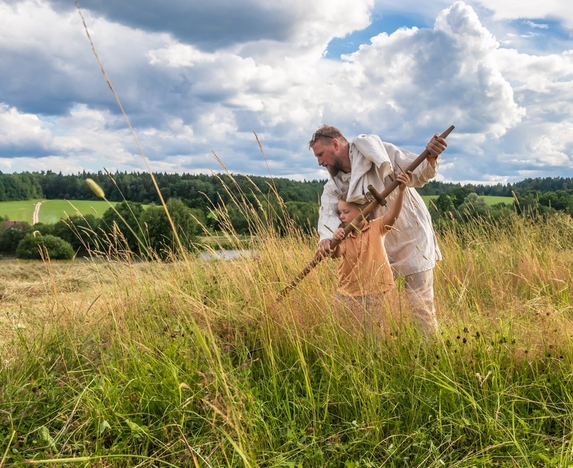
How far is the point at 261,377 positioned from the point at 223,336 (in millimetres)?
577

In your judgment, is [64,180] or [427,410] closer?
[427,410]

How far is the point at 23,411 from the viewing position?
2262 millimetres

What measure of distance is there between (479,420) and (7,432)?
2.37 m

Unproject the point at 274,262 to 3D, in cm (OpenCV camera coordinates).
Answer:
(-11, 25, 384)

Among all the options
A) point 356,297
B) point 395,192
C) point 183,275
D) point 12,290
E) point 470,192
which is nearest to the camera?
point 356,297

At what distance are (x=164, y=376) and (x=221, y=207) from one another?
2.51 meters

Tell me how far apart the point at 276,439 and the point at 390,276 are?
1.43 metres

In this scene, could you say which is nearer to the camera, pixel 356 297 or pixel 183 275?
pixel 356 297

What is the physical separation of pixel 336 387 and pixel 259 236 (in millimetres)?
2421

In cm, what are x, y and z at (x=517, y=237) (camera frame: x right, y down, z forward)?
(381, 6, 720)

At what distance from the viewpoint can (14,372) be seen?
9.14ft

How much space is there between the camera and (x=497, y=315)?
313cm

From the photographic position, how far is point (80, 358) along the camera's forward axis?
2.99 m

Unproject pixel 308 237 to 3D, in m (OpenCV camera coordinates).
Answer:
(0.34, 0.06, 6.81)

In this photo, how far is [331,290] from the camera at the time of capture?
3576mm

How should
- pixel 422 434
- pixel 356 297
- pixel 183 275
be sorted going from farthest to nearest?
pixel 183 275 > pixel 356 297 > pixel 422 434

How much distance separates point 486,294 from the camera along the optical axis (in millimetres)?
5016

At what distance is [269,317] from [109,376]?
1015 mm

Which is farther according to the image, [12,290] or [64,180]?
[64,180]

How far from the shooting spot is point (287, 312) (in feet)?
9.34

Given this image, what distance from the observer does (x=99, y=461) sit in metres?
1.96

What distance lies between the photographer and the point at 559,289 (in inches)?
174
